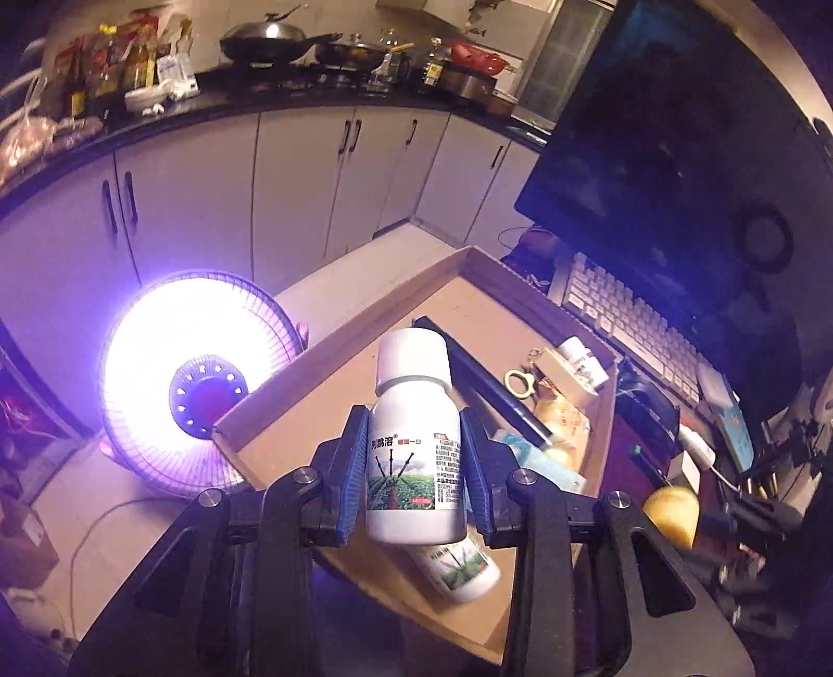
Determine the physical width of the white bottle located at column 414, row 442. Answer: 3.0 cm
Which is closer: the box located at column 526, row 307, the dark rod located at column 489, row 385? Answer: the dark rod
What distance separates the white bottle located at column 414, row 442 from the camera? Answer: 9.6 cm
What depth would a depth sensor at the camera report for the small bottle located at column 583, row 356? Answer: 27.8 cm
